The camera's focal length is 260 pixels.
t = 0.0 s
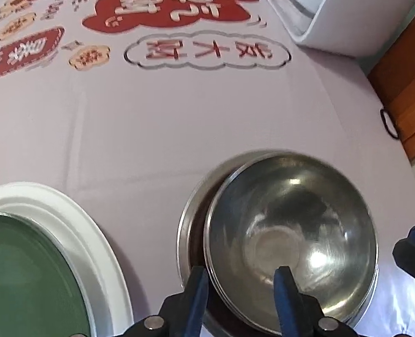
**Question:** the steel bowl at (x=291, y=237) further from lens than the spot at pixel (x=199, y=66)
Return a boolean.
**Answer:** false

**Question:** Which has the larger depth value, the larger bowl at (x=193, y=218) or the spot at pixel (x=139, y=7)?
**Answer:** the spot at pixel (x=139, y=7)

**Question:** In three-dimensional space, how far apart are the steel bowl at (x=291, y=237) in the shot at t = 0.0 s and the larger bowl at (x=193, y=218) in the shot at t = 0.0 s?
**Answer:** 7.1 cm

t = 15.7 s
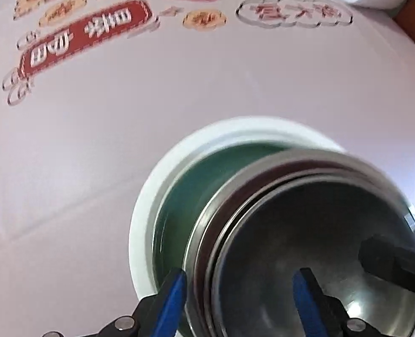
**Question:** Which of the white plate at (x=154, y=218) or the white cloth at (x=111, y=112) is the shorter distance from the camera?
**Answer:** the white plate

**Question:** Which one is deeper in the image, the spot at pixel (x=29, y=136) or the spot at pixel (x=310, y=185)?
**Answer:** the spot at pixel (x=29, y=136)

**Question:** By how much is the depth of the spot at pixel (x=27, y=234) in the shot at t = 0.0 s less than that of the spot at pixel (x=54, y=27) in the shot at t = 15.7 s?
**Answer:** 17.2 cm

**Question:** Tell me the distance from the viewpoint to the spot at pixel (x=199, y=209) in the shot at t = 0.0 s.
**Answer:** 16.2 cm

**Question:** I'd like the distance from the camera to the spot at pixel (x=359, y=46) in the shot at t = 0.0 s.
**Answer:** 31.7 cm

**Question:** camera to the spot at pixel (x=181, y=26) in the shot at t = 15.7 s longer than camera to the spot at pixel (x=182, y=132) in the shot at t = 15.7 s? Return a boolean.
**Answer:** true

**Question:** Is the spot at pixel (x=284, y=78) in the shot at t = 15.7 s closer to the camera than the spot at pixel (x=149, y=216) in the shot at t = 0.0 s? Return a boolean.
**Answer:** false

